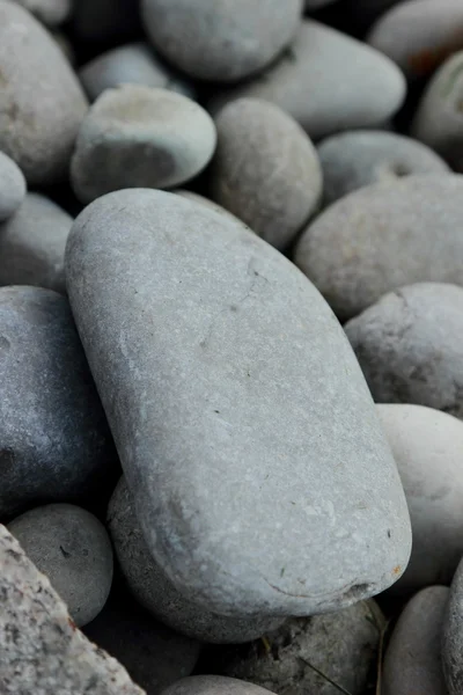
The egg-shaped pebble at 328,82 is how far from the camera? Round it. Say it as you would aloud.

Twenty-two inches.

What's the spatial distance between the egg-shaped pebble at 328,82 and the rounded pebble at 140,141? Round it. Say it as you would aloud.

Five inches.

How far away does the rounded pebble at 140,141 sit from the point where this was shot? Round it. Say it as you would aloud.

Eighteen inches.

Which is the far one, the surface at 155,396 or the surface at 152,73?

The surface at 152,73.

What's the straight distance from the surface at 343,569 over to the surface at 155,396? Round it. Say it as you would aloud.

Three inches.

